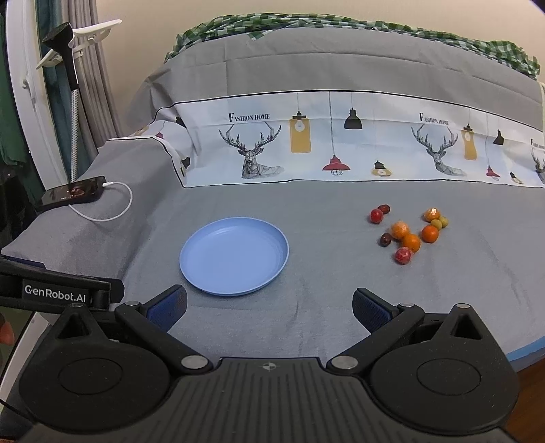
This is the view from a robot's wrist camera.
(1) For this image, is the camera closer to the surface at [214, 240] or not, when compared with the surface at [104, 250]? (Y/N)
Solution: N.
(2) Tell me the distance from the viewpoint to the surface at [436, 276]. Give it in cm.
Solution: Approximately 38.8cm.
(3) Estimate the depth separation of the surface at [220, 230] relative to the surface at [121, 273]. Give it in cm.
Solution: Approximately 10.3cm.
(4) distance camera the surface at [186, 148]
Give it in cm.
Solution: Approximately 72.3cm.
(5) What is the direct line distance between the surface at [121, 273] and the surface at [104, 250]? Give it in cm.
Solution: Approximately 5.9cm.
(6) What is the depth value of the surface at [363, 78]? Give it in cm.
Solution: Approximately 65.9cm.
